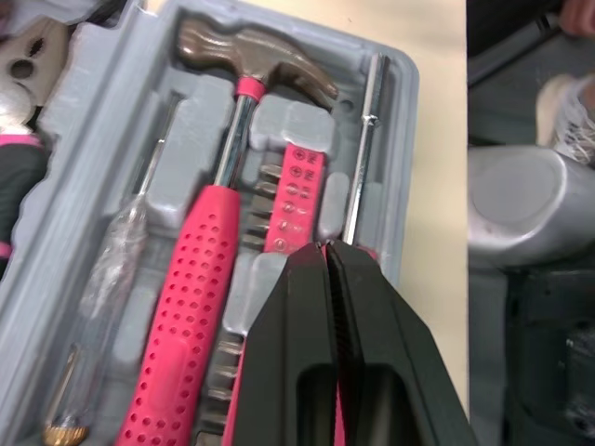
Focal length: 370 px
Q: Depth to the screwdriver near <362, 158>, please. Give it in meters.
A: 0.154
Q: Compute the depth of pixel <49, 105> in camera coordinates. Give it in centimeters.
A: 14.0
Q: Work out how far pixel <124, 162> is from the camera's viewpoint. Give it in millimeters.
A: 138
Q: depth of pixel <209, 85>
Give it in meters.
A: 0.153
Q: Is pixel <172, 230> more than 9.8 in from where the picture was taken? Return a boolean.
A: false
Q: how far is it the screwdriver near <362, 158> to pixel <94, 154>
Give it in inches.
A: 4.1
